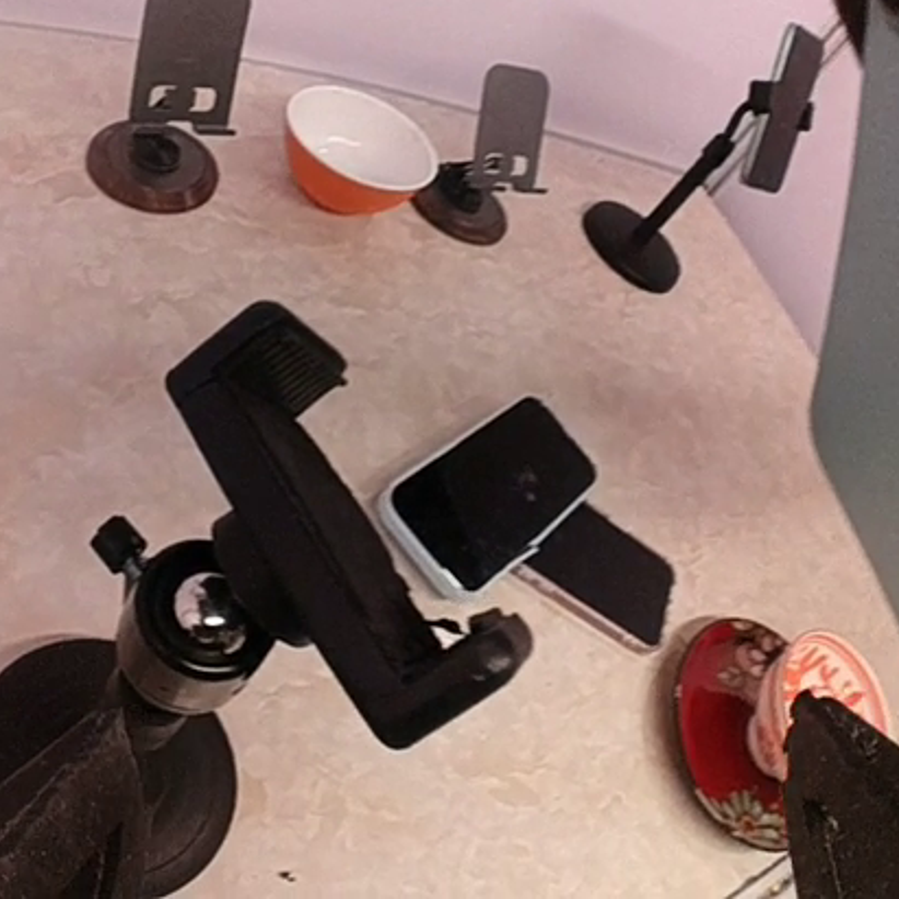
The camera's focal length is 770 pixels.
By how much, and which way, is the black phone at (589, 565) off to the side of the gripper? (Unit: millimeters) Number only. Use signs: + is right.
+82
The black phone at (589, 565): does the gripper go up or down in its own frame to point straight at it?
down
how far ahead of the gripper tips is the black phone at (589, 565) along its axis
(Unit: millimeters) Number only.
291
